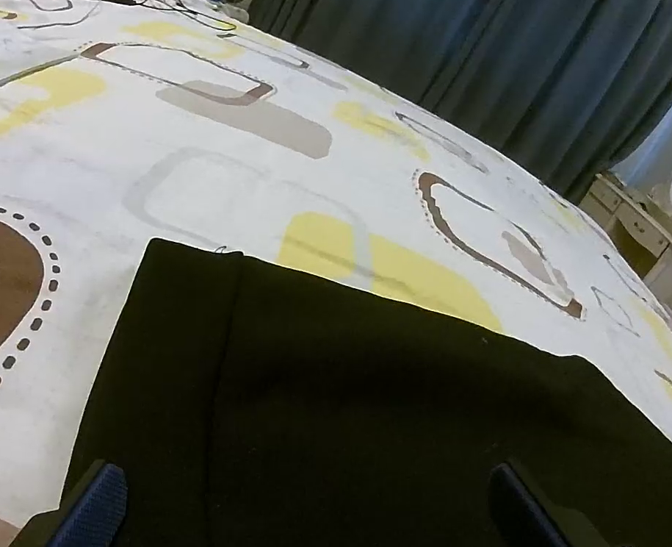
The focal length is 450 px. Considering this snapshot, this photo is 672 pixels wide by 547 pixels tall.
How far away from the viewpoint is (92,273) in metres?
0.181

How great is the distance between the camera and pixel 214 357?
15.2 cm

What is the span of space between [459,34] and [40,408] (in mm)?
3189

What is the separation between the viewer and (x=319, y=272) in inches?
10.78

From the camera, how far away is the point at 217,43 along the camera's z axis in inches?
32.64

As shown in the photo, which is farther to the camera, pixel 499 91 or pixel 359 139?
pixel 499 91

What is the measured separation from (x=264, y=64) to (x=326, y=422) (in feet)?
2.721

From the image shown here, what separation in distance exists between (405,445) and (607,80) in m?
3.540

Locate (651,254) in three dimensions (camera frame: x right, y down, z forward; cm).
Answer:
(184.0, -18.0, 216.1)

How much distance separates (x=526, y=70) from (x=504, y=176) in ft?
7.208

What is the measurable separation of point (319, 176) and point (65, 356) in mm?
311

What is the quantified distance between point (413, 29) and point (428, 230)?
9.161 feet

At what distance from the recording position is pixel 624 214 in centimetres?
250.3

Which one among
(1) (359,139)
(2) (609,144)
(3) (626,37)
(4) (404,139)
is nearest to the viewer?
(1) (359,139)

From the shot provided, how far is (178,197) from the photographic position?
269mm

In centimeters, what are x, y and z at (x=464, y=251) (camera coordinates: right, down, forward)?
(13.1, -2.5, 45.0)

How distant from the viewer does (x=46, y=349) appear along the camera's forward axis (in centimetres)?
13.8

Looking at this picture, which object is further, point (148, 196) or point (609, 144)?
point (609, 144)

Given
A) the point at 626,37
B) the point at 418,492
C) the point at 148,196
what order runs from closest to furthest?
the point at 418,492, the point at 148,196, the point at 626,37

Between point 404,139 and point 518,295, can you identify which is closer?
point 518,295

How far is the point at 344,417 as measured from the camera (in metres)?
0.164

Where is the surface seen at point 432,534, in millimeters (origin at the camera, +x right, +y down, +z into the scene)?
(36, 90, 137)

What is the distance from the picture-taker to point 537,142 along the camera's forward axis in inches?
117.82
